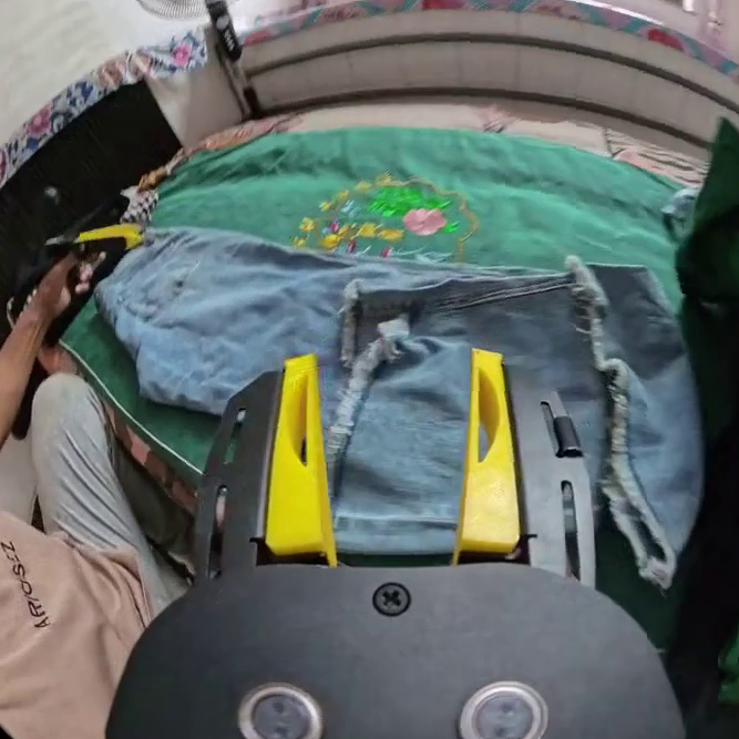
<question>So how far away from us is the point at [461, 222] in this picture?</question>
<answer>~44.4 cm</answer>
<question>Tell me how far into the scene the point at [162, 266] sits, measured from the camera.</question>
<answer>~55.1 cm</answer>
<question>Depth of the point at [498, 226] from the viewer?</question>
<answer>~42.1 cm</answer>
<question>Which has more distance from the camera: the point at [305, 318] or the point at [426, 356]?</question>
<answer>the point at [305, 318]</answer>
<question>How far back from the lens is the point at [611, 541]?</question>
<answer>~20.6 cm</answer>
<question>How far away from the viewer does the point at [320, 322] sit?</question>
<answer>~39.5 cm</answer>
<question>Tell me the distance between the point at [426, 356] and the point at [498, 226].</question>
<answer>~26.3 cm</answer>
